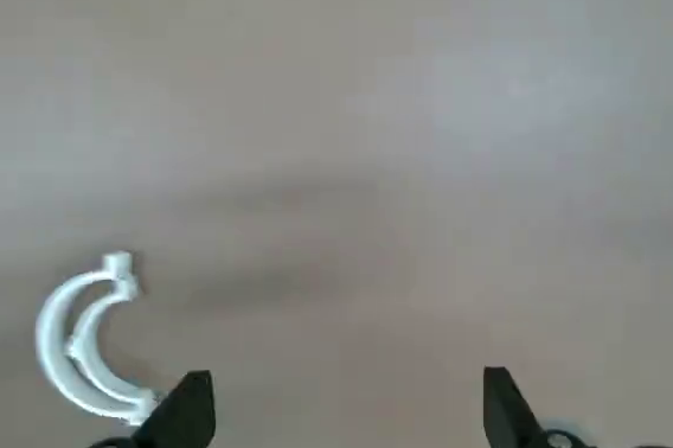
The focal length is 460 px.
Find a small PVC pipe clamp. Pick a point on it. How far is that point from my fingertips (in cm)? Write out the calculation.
Where the fingertips would meet: pixel (353, 371), depth ≈ 15.6 cm
Small PVC pipe clamp: pixel (90, 386), depth ≈ 50.5 cm
Ahead = object depth - fingertip depth = 50.5 - 15.6 = 34.9 cm
Right of the fingertips ≈ -31.1 cm
Down from the fingertips ≈ 14.1 cm
Straight-line distance = √(ahead² + right² + down²) = √(34.9² + (-31.1)² + 14.1²) = 48.8 cm
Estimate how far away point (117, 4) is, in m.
0.46
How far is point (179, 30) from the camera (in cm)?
45.8
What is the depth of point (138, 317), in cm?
49.7
